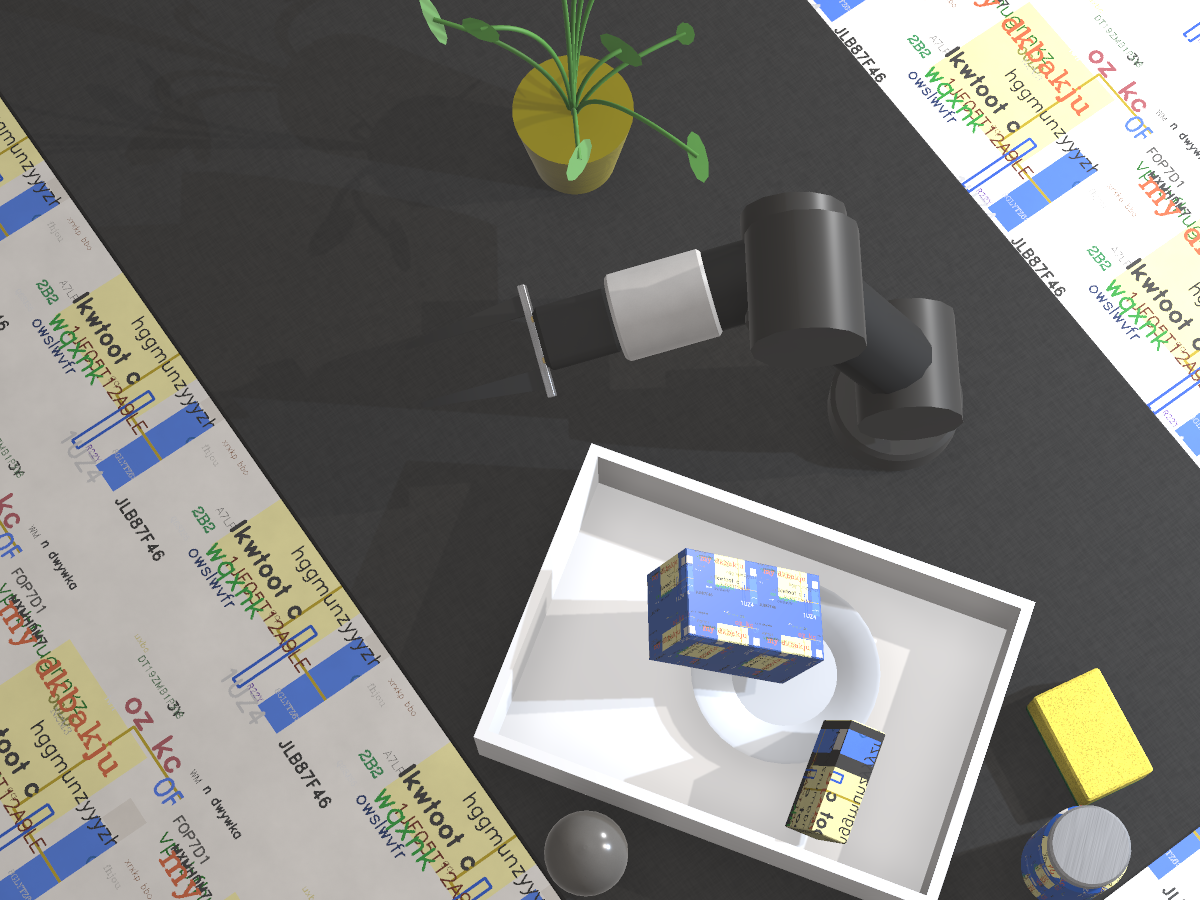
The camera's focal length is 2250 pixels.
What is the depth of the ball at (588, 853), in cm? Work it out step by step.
Actual span ≈ 6.5 cm
Edges: (544, 853), (627, 853)
Span in the image = 627 - 544 = 83 px
Distance from the camera = focal length × actual span / span in the image = 2250 × 6.5 / 83 = 176.2 cm
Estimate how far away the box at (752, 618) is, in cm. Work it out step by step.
Actual span ≈ 13.9 cm
Edges: (648, 600), (821, 631)
Span in the image = √((821 - 648)² + (631 - 600)²) = 176 px
Distance from the camera = focal length × actual span / span in the image = 2250 × 13.9 / 176 = 177.7 cm
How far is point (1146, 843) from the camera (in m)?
1.811
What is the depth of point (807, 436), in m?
1.922
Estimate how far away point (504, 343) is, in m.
1.950
